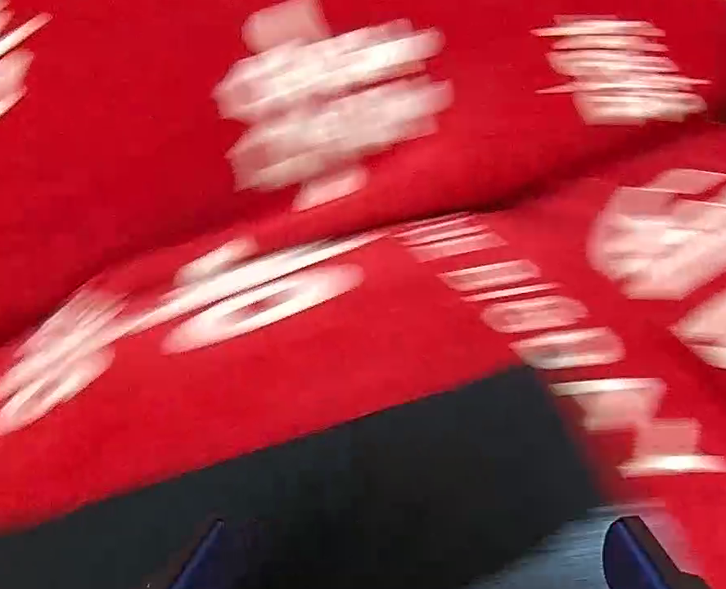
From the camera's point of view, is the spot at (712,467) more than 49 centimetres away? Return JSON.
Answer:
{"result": false}
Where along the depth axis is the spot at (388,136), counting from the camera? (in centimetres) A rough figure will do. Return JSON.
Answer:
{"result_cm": 49}
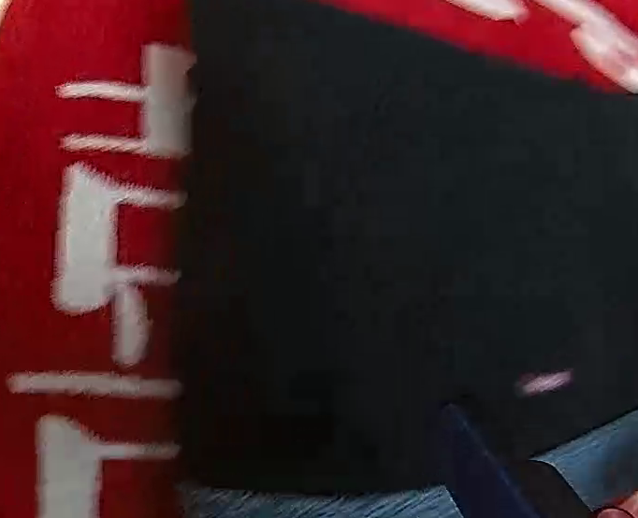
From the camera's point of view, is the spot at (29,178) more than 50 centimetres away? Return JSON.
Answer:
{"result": false}
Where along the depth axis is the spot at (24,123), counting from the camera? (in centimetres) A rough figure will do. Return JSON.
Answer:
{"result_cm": 20}
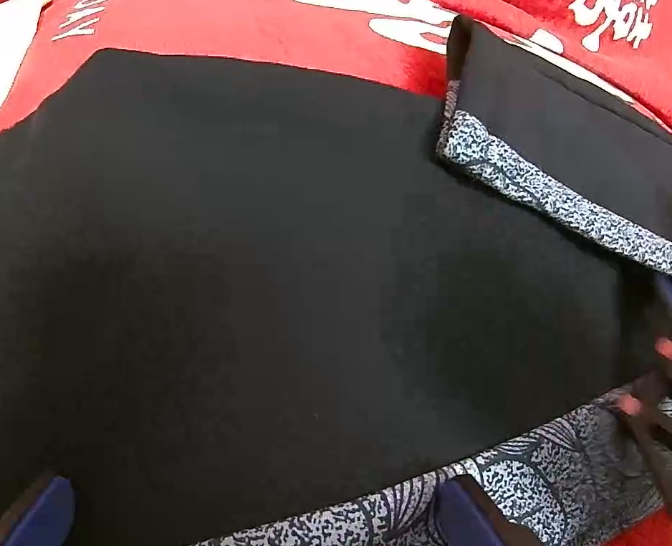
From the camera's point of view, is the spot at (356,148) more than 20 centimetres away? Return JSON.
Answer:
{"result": false}
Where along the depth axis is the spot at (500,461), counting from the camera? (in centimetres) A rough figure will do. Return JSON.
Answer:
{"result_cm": 11}
